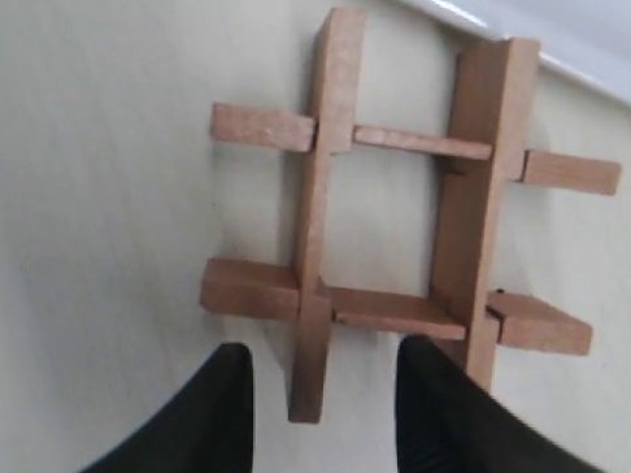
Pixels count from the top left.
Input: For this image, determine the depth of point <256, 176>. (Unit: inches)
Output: roughly 5.3 in
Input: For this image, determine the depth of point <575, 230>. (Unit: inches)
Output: roughly 5.8 in
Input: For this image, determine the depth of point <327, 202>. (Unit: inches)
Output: roughly 5.4 in
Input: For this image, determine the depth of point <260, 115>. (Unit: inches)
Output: roughly 4.5 in
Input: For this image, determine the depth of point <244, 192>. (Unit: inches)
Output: roughly 5.3 in
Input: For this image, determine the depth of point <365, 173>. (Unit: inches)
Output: roughly 5.4 in
